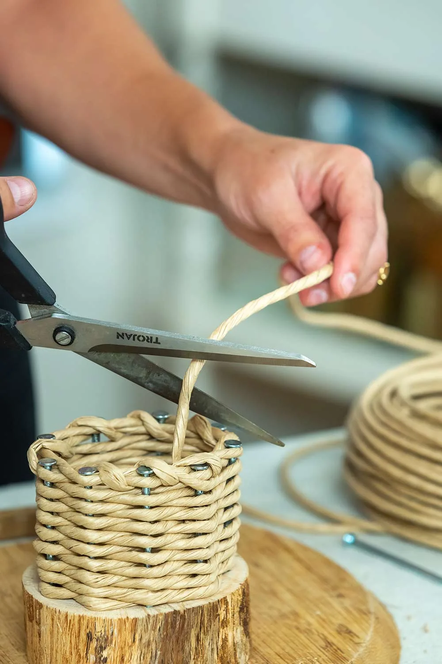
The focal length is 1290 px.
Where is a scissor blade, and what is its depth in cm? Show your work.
Location: (144, 341)
Edges: (17, 325), (314, 362)
Span in the image = sqrt((314 - 17)**2 + (362 - 325)**2) = 299 px
Real span ~ 13.5 cm
Distance = focal length * real span / span in the image = 1290 * 13.5 / 299 = 58.2 cm
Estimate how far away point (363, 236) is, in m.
0.695
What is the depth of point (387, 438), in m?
0.733
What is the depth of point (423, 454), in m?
0.714
